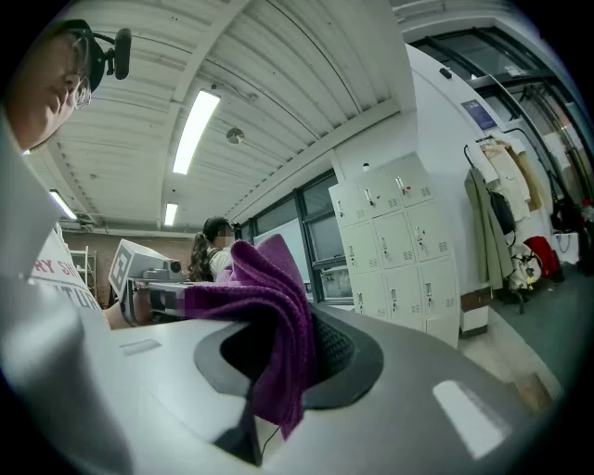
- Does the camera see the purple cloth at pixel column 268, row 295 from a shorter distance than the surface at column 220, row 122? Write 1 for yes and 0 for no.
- 1
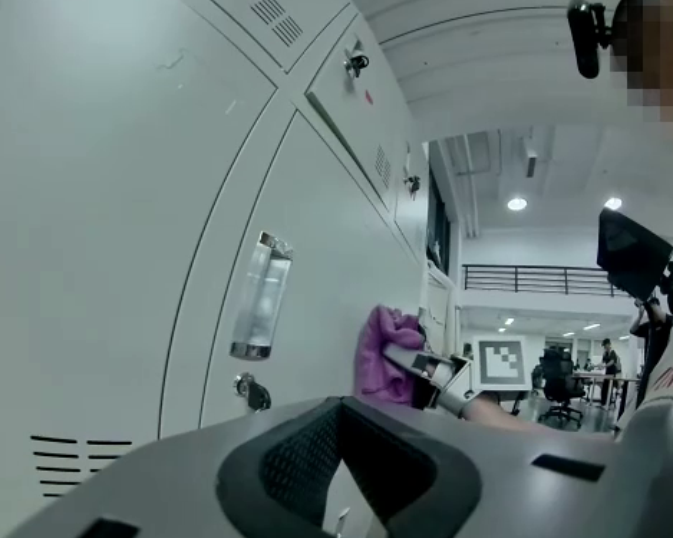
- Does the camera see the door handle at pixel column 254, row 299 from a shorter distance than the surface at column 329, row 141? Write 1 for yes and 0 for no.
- 1
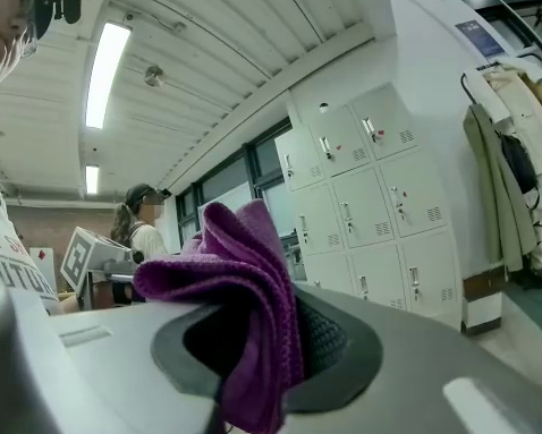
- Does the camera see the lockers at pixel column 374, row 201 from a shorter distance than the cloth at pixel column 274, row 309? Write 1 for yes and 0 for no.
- 0
